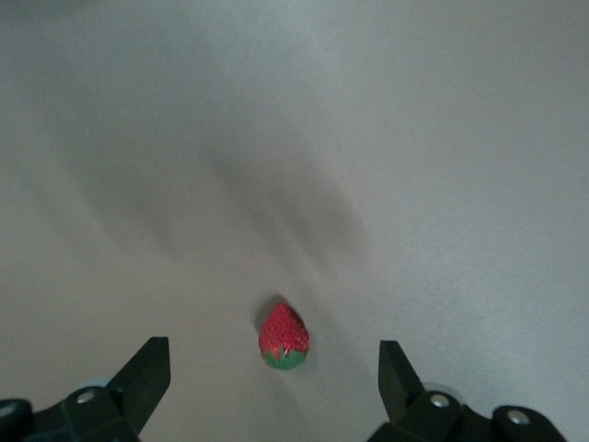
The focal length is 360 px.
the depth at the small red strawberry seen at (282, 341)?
0.209 metres
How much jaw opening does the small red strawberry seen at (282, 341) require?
0.030 metres
